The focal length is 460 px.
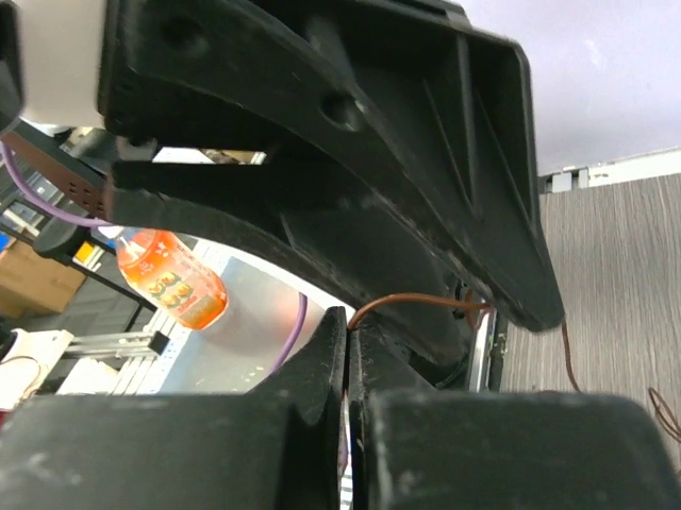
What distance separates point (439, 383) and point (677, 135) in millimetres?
401

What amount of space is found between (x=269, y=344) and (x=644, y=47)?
21.28 inches

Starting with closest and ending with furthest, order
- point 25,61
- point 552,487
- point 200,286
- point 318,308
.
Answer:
point 552,487
point 25,61
point 318,308
point 200,286

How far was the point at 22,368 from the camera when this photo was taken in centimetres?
91.4

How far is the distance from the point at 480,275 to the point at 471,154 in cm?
3.2

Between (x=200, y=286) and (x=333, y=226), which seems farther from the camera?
(x=200, y=286)

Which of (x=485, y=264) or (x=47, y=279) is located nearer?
(x=485, y=264)

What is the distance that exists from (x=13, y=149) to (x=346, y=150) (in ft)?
1.123

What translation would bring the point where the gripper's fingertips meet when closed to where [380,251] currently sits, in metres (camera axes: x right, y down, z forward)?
(0.011, -0.021, 0.001)

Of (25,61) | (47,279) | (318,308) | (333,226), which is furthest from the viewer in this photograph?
(47,279)

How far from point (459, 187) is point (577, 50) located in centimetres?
46.6

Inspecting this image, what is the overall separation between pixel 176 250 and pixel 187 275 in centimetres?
3.9

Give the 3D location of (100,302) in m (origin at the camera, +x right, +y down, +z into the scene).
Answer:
(-1.540, 0.305, 2.993)

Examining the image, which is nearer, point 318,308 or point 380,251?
point 380,251

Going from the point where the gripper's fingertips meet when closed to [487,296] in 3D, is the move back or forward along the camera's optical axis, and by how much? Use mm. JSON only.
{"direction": "back", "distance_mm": 32}

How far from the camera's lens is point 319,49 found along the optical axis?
98mm

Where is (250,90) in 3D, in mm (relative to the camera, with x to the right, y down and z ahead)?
(-18, -34, 95)

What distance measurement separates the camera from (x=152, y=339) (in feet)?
2.402

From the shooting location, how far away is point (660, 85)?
0.478m

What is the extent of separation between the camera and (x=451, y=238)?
110 mm

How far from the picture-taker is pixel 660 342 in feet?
1.168

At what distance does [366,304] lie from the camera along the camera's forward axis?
0.140 metres

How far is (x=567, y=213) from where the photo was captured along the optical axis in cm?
48.8

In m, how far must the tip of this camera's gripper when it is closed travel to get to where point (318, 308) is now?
0.455

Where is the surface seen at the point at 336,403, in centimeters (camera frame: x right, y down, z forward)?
(-0.1, 2.4, 7.3)

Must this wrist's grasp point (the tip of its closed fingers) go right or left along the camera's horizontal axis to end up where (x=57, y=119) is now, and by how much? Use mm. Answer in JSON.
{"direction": "left", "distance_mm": 76}

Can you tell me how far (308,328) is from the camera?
58.9 centimetres
